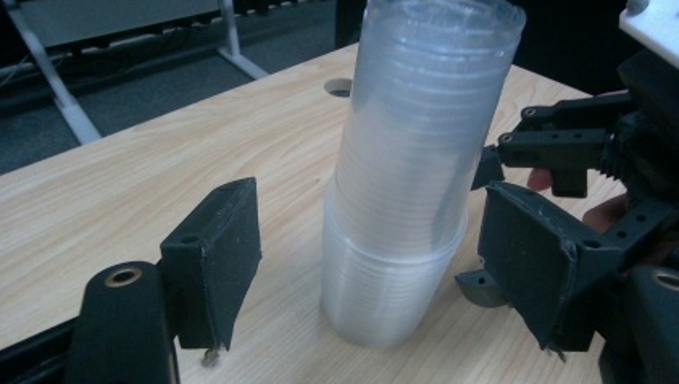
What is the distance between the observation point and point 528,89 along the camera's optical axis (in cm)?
47.8

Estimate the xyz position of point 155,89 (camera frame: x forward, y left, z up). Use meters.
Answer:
(1.501, 0.794, 0.442)

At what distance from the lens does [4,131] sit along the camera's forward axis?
4.122 ft

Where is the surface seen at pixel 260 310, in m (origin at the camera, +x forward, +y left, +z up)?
(0.234, 0.053, -0.079)

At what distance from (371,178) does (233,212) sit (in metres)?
0.068

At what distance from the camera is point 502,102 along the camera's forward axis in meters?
0.447

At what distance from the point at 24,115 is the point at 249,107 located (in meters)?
1.452

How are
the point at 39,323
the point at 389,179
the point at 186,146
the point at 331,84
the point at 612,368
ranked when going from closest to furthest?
the point at 612,368
the point at 389,179
the point at 39,323
the point at 186,146
the point at 331,84

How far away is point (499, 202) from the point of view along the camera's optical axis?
0.092m

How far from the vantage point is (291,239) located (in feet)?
0.907

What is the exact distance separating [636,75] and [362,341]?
0.623 feet

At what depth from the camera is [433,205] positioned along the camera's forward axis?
5.53 inches

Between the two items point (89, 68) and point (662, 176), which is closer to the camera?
point (662, 176)

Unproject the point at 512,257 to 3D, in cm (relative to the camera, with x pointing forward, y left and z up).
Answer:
(8.7, -4.3, -1.6)

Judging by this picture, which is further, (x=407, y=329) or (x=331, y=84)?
(x=331, y=84)

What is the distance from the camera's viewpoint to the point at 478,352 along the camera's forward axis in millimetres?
222

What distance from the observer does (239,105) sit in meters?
0.407

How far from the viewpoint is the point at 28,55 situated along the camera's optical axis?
1.435 m

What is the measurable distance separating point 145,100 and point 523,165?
1580mm

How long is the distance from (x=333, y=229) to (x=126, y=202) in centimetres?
21.7

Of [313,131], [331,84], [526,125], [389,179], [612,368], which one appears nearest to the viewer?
[612,368]

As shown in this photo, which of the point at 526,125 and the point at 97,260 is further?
the point at 97,260

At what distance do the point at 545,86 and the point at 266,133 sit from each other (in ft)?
1.290
